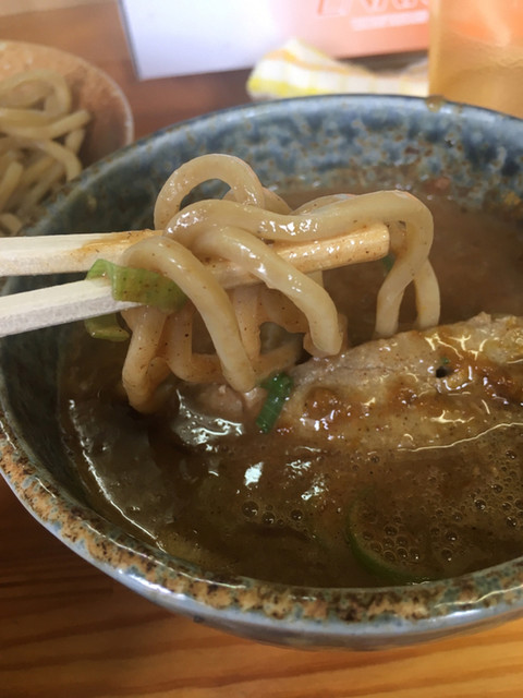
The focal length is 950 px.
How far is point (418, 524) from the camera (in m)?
0.234
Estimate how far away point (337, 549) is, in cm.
23.2
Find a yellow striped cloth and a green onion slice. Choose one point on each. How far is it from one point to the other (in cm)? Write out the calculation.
Yellow striped cloth: at (327, 75), depth ≈ 38.0 cm
Green onion slice: at (132, 292), depth ≈ 21.8 cm
Difference in the image plane ≈ 11.1 cm
Depth difference = 38.0 − 21.8 = 16.2 cm
Total distance = √(difference in the image plane² + depth difference²) = √(11.1² + 16.2²) = 19.6 cm
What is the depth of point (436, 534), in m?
0.232
